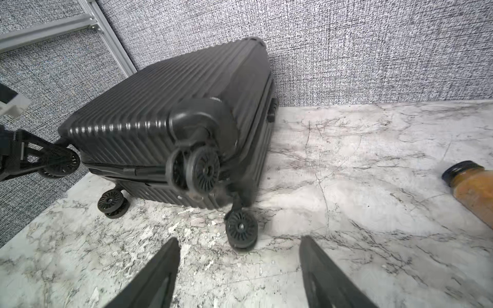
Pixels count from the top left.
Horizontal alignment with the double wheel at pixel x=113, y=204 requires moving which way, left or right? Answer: left
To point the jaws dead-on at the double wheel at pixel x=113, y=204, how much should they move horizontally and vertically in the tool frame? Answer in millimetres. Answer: left by 296 mm, down by 197 mm
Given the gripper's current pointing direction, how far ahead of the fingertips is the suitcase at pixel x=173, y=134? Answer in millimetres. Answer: 141 mm
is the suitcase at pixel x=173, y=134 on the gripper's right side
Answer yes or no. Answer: no
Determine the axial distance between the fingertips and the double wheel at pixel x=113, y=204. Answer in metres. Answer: 0.240 m
